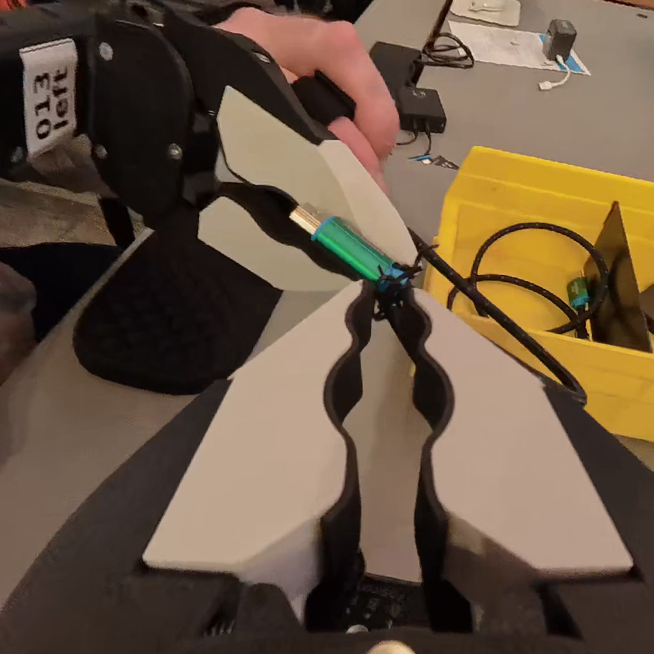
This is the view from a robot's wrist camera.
Would you say the spot at pixel x=255, y=101 is behind the spot at pixel x=439, y=185, depth-wise, from the camera's view?
[a] No
[b] Yes

[a] No

Would you say the spot at pixel x=461, y=142 is behind the spot at pixel x=401, y=377, depth-wise, from the camera's view?
[a] No
[b] Yes

[b] Yes

Would you say the spot at pixel x=547, y=220 is behind the spot at pixel x=303, y=159, depth-wise, from the camera's view?
[a] No
[b] Yes

[b] Yes

i need the depth for the spot at pixel x=236, y=83
[a] 178 mm
[b] 109 mm

[a] 178 mm

